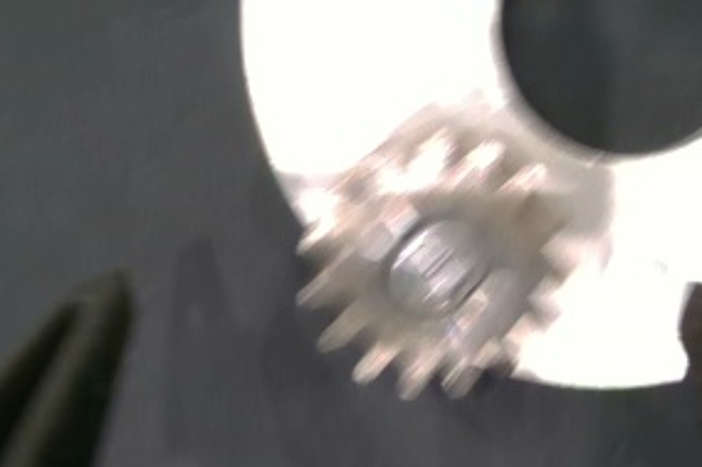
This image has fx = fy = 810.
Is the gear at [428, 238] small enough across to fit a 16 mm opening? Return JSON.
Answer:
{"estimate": false}
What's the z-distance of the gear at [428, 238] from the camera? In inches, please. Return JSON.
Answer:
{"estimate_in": 4.8}
